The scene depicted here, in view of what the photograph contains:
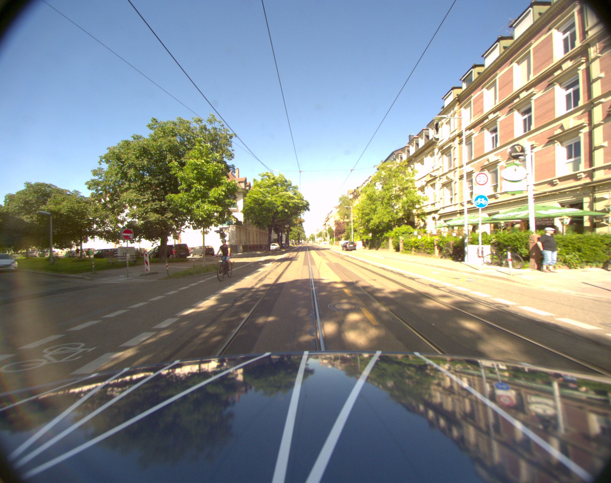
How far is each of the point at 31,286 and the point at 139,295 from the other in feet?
25.0

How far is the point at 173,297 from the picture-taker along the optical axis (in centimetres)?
700

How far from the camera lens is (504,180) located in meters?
9.68

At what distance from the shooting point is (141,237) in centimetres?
1858

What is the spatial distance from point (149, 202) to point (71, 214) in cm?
991

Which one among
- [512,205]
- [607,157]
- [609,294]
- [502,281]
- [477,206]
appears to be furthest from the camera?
[512,205]

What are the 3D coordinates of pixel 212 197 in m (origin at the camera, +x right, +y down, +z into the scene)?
(-5.39, -2.62, 12.21)

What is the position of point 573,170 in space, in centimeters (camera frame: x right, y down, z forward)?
(1589, -434, 1276)

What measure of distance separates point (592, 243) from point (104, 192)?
1214 inches

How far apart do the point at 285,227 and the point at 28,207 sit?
41943mm

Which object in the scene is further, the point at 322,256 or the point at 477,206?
the point at 322,256

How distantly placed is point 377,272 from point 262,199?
2280 cm

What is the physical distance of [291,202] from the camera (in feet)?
95.8

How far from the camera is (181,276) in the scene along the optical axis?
37.1ft

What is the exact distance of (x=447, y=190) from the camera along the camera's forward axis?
2380 cm

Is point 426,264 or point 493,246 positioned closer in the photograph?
point 493,246

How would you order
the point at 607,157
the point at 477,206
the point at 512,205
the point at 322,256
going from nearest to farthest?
the point at 477,206 → the point at 607,157 → the point at 512,205 → the point at 322,256

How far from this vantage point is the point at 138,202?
1846cm

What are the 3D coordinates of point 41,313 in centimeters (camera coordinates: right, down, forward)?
(-745, 194, 603)

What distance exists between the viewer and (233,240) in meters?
31.7

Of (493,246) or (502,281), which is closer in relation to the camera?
(502,281)

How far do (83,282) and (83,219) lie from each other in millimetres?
14308

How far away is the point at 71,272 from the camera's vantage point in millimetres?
14077
